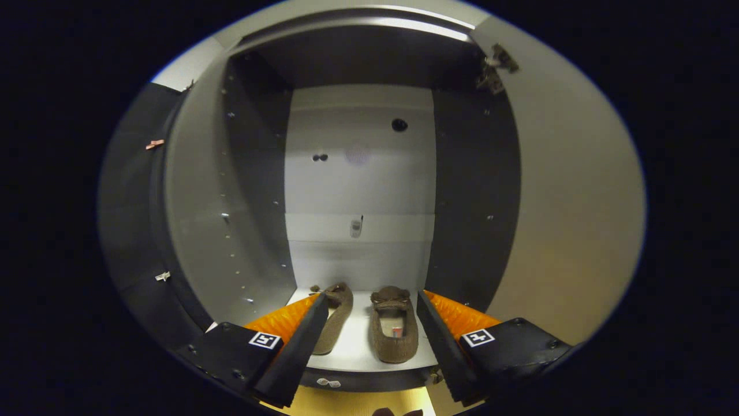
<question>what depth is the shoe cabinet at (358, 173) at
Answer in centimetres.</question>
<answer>39.6</answer>
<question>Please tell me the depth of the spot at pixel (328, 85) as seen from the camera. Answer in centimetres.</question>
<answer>35.6</answer>
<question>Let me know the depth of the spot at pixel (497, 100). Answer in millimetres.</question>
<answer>143</answer>
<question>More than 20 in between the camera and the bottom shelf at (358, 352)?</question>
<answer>No</answer>
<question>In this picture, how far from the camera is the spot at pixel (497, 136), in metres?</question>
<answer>0.168</answer>
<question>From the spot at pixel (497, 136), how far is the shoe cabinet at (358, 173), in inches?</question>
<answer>11.4</answer>
